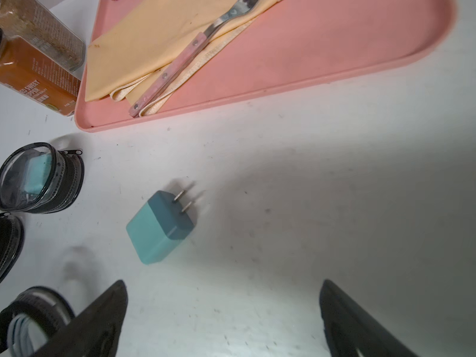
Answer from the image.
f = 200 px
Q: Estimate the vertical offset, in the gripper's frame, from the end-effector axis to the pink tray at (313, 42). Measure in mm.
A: up 108
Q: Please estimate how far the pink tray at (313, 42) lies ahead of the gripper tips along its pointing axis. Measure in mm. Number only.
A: 149
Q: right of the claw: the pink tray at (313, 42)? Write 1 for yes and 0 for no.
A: 1
